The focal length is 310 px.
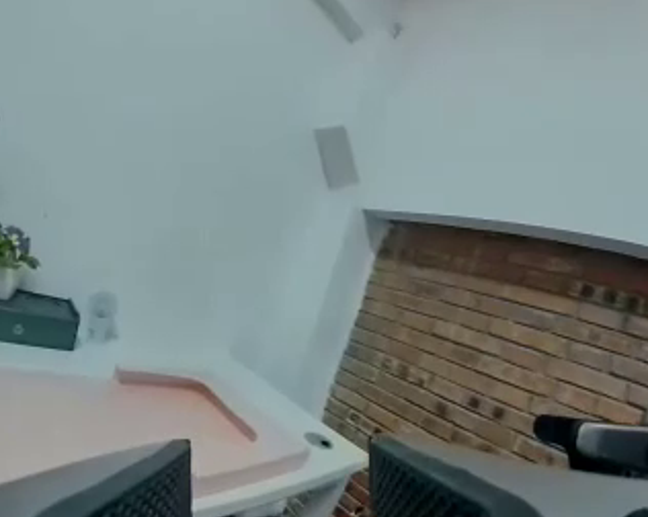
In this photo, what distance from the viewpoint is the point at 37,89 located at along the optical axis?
47.3 centimetres

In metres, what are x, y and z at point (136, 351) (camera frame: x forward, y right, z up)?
(0.660, -0.466, -0.230)

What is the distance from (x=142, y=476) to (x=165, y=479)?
0.010m

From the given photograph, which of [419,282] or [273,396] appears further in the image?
[419,282]

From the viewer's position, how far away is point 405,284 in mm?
1111

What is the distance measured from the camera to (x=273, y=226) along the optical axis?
1.038m

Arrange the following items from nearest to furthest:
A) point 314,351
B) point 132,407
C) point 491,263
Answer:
point 132,407
point 491,263
point 314,351

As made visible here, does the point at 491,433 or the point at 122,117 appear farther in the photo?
the point at 491,433

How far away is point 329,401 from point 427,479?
1.167 m

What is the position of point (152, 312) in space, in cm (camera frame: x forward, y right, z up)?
(75.9, -46.9, -14.5)

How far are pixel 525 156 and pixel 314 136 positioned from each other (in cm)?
70.1

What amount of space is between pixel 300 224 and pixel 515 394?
885 millimetres

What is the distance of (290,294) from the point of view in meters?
1.128

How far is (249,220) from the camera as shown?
3.152ft

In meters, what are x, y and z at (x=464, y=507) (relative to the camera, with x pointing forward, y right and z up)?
(0.051, 0.031, -0.050)

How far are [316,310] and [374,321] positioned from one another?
9.12 inches

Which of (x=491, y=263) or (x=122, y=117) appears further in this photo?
(x=491, y=263)

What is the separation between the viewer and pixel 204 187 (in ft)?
2.727

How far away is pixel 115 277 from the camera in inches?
26.55

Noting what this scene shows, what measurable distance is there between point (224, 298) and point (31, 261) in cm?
56.1

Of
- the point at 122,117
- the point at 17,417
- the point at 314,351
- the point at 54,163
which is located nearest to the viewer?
the point at 17,417

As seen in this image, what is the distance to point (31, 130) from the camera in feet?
1.580

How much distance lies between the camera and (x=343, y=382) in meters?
1.113
